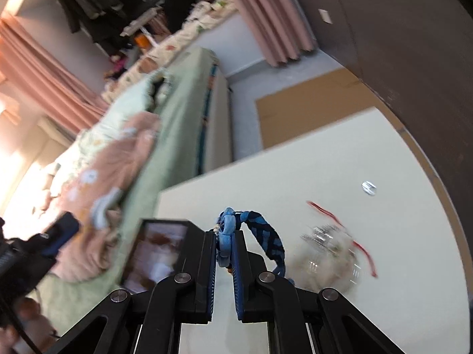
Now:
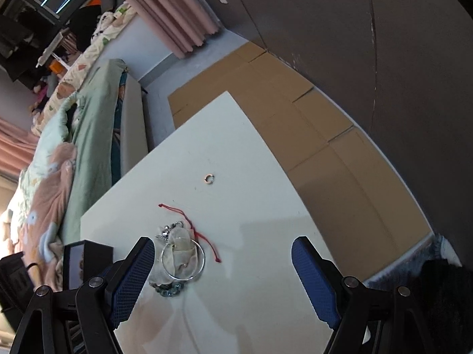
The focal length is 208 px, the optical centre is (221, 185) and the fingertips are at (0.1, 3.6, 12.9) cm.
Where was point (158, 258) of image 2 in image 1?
[303, 263]
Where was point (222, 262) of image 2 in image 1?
[379, 278]
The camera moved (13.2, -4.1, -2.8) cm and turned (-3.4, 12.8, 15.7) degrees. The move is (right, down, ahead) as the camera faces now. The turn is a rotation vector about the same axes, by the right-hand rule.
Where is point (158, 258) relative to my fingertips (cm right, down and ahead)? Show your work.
Same point in image 1: (303, 263)
Lens distortion: too large to triangulate
Depth ~ 25.2 cm
Right of the camera ~ -8.3 cm
Down from the camera ~ 9.7 cm
From the fingertips = (right, down, depth) - fingertips = (-8.3, 9.7, 25.2) - (0.1, 3.6, 12.9) = (-8.4, 6.1, 12.3) cm
Between the fingers? no
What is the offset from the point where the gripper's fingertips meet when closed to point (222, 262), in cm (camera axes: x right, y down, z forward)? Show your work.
Same point in image 1: (379, 278)
Lens distortion: too large to triangulate
Depth ~ 20.7 cm
Right of the camera ~ 0.1 cm
Down from the camera ~ 8.1 cm
From the fingertips = (right, down, depth) - fingertips = (0.1, 8.1, 20.7) - (0.1, 3.6, 12.9) = (0.0, 4.5, 7.8) cm
Between the fingers? no
